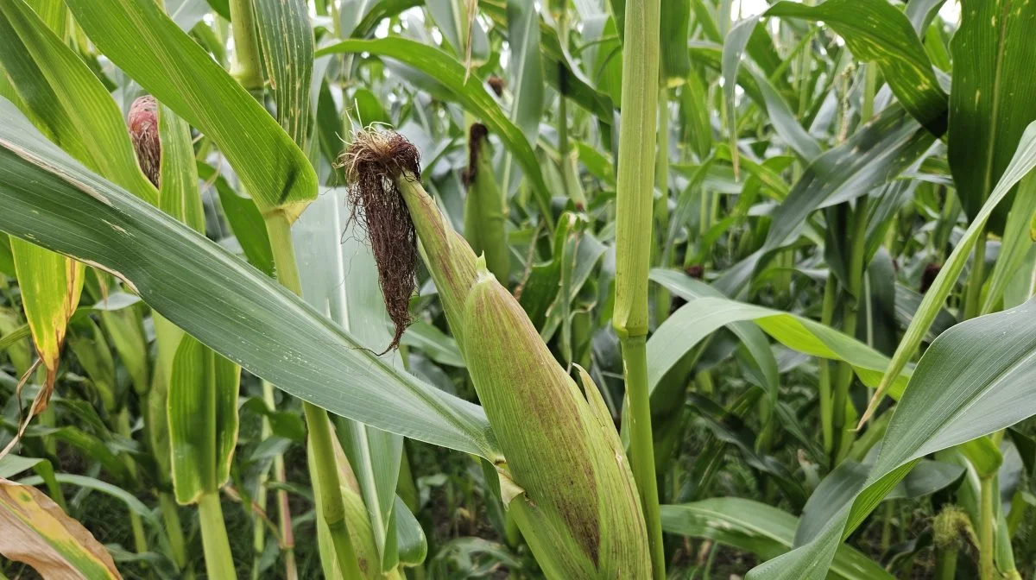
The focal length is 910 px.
**Question:** The brown corn silk at 387,216 is how far from the green husk at 485,206 in centimeters? Tell me briefly.
**Answer:** It's about 42.3 cm.

**Question:** how wide would u say the brown corn silk at 387,216 is
In centimeters, please. Tell me briefly.
**Answer:** About 3.7 cm across.

**Question:** How far off is the brown corn silk at 387,216 from whoever took this picture in centimeters? Tell me briefly.
**Answer:** About 59.1 cm.

**Question:** How long is the brown corn silk at 387,216, measured along its longest visible side in centimeters? Tell me briefly.
**Answer:** Best guess, 14.1 cm.

**Question:** Which one is closer up, the green husk at 485,206 or the broad green leaf at 369,322? Tell me briefly.
**Answer:** Going with the broad green leaf.

